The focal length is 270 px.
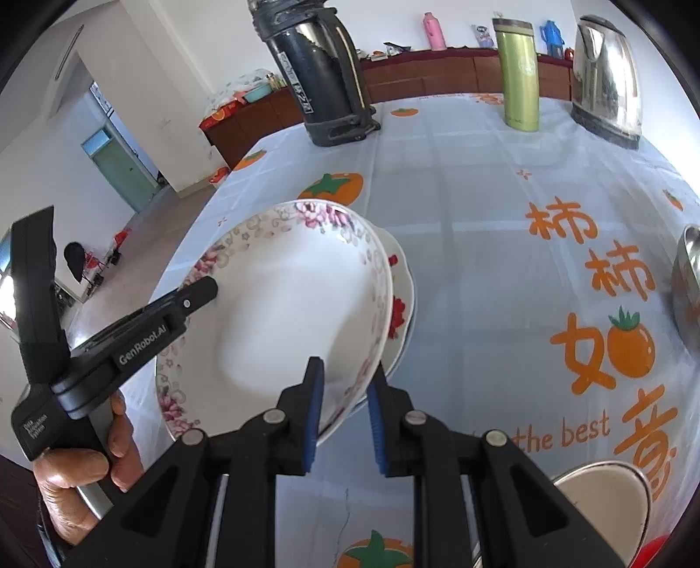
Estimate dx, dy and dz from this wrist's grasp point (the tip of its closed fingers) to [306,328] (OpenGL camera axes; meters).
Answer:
(-0.022, 0.019, -0.031)

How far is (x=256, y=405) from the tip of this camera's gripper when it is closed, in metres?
0.063

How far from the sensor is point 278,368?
15.6 centimetres

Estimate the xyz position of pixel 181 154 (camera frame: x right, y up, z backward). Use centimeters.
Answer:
(-205.3, 186.1, -261.7)

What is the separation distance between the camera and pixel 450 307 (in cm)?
17.6

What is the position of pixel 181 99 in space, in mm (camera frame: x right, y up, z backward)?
(-1778, 2212, -1936)

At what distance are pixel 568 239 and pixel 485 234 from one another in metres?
0.081

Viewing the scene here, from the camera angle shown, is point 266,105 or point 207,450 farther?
point 266,105

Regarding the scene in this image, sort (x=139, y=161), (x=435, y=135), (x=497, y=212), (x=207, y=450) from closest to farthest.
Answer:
(x=207, y=450)
(x=497, y=212)
(x=435, y=135)
(x=139, y=161)

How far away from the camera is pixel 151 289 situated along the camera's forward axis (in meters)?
2.099

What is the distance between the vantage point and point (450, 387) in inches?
5.79

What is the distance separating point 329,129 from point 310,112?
0.043m

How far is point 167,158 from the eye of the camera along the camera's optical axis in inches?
105.98

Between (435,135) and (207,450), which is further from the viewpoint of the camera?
(435,135)

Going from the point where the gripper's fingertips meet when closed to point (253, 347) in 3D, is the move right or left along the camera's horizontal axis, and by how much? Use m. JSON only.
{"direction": "left", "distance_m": 0.060}

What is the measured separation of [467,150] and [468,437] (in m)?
0.332

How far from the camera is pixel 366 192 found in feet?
0.927

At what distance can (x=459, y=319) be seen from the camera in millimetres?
169

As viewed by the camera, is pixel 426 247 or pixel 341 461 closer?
pixel 341 461

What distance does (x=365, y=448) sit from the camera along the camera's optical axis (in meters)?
0.143

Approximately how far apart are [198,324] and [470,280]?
0.207m

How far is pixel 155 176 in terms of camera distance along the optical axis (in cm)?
433.7

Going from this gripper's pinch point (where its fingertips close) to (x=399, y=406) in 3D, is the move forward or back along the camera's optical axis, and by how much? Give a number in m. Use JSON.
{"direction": "back", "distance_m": 0.045}

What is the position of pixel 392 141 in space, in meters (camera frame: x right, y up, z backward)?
(0.074, 0.232, -0.341)

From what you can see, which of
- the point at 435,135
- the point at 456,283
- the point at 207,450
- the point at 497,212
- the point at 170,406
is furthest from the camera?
the point at 435,135

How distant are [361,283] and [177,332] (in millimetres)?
103

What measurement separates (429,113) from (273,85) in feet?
7.001
